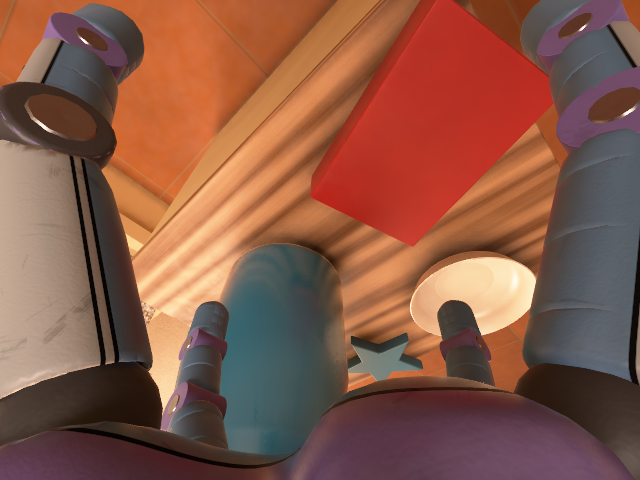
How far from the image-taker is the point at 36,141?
0.07 metres

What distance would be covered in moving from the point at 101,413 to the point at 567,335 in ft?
0.23

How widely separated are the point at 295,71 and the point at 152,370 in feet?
6.33

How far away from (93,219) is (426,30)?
30.7 centimetres

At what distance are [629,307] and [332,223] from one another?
427mm

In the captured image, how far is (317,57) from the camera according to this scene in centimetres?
48.1

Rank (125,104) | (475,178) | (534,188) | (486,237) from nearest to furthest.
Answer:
(475,178), (534,188), (486,237), (125,104)

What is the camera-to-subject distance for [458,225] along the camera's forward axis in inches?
18.52

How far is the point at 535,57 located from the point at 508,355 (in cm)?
200.4

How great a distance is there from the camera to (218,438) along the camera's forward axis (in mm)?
135

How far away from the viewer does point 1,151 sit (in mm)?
64

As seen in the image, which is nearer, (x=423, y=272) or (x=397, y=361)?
(x=423, y=272)

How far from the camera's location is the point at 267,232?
48.6 cm

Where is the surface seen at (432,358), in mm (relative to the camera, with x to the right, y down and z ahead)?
(598, 630, 1803)

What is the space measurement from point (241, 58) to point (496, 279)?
2.723ft

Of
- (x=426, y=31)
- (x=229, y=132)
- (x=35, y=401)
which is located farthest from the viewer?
(x=229, y=132)

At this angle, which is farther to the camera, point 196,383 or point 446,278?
point 446,278

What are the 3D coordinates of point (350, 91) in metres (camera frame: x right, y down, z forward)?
(0.033, -0.159, 0.362)

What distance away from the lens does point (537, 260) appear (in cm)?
50.8

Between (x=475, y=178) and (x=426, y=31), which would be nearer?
(x=426, y=31)

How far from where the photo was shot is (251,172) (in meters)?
0.43

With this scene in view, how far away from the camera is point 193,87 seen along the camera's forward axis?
0.96 meters

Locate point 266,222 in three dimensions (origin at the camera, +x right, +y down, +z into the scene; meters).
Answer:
(-0.075, -0.025, 0.475)
